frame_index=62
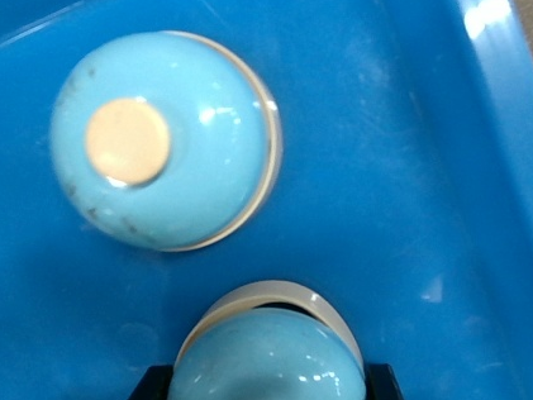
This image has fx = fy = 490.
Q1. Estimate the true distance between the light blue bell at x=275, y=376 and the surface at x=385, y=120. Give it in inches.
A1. 3.2 inches

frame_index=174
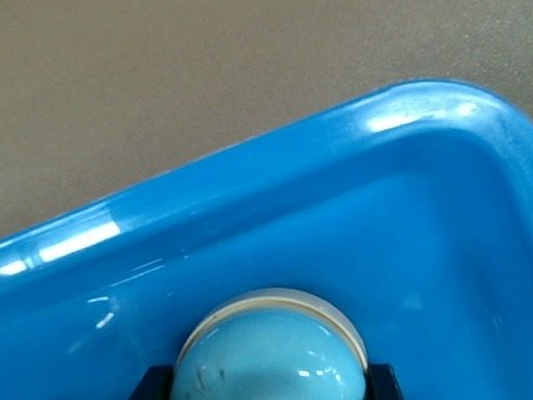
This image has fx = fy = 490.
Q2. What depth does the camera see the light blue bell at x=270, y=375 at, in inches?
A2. 5.0 inches

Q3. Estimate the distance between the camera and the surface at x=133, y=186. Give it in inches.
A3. 5.4 inches

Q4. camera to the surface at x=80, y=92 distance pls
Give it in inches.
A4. 6.8 inches

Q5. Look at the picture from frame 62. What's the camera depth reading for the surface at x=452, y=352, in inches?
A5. 5.9 inches

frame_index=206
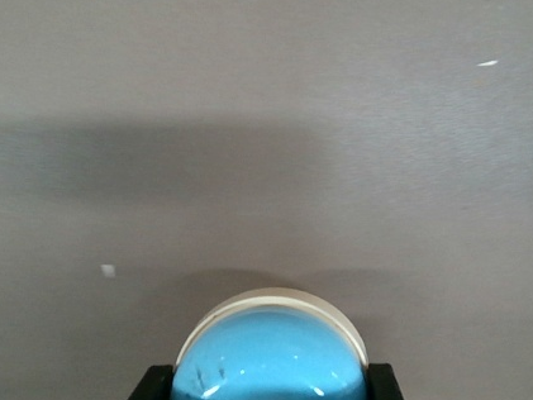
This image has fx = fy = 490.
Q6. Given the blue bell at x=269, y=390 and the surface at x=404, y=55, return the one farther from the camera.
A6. The surface at x=404, y=55

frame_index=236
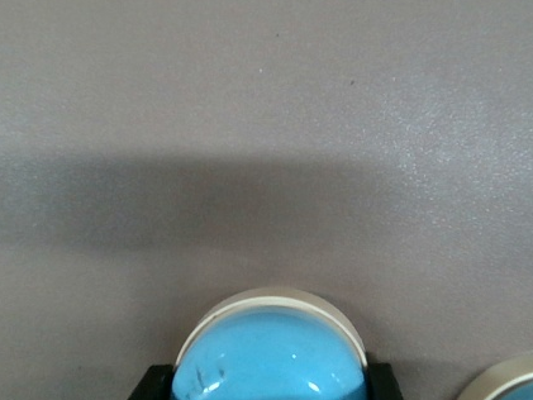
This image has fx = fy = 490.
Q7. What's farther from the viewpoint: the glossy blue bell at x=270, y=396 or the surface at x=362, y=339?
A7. The surface at x=362, y=339

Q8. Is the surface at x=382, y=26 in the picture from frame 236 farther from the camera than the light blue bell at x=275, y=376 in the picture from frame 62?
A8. Yes

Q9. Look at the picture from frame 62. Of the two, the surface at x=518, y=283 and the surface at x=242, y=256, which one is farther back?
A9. The surface at x=242, y=256

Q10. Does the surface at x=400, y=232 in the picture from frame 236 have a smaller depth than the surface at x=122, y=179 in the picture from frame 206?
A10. Yes

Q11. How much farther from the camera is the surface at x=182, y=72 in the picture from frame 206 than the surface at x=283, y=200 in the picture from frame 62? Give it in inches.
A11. 1.3 inches

